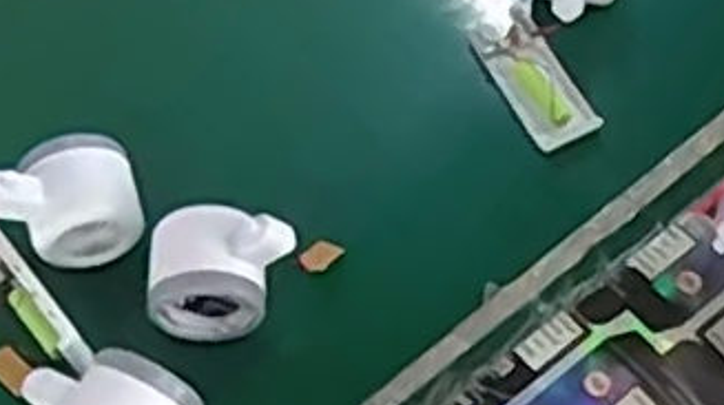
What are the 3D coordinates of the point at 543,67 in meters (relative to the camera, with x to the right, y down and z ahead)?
(0.108, -0.081, 0.729)

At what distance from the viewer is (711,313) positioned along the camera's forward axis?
0.629 meters

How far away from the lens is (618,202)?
0.679 m

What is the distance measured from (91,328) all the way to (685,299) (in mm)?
321

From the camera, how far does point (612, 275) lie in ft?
2.138

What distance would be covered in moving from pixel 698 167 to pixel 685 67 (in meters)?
0.083

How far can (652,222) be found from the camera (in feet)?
2.190

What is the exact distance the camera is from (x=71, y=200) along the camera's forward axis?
68.3 centimetres

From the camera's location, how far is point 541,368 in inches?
24.68

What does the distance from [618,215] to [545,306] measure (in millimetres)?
70

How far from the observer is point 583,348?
628 millimetres

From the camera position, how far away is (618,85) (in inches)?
28.76

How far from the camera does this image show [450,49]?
75.1 centimetres

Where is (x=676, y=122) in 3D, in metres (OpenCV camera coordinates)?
(0.189, -0.048, 0.727)

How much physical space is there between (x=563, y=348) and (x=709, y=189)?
128mm

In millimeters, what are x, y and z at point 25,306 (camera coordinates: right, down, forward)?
(-177, 55, 690)
